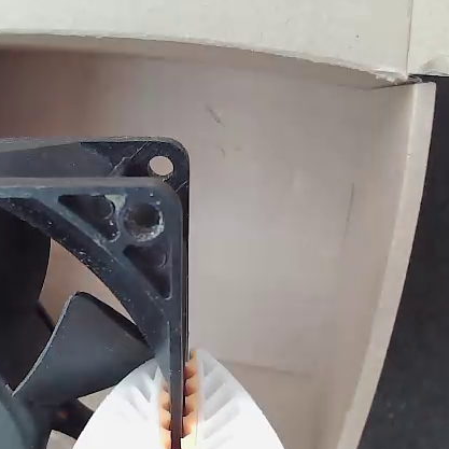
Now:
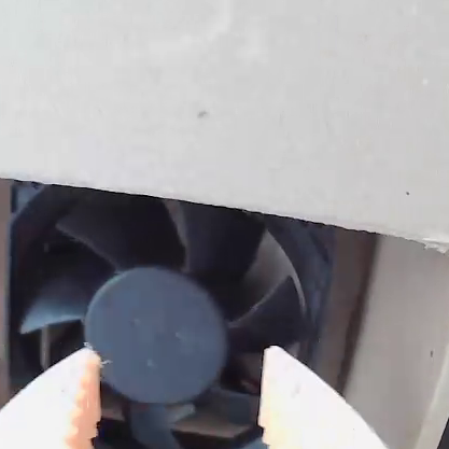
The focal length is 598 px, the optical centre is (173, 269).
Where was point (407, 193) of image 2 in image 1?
[357, 36]
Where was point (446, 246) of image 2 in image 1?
[393, 75]
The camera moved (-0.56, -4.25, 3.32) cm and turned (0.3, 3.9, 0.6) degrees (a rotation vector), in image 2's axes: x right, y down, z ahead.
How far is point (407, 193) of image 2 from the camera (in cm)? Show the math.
Match in image 1: (357, 36)
Lens distortion: too large to triangulate
Depth ≈ 9.6 cm
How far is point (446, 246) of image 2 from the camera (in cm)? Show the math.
Match in image 1: (393, 75)
Lens distortion: too large to triangulate
Depth ≈ 9.8 cm
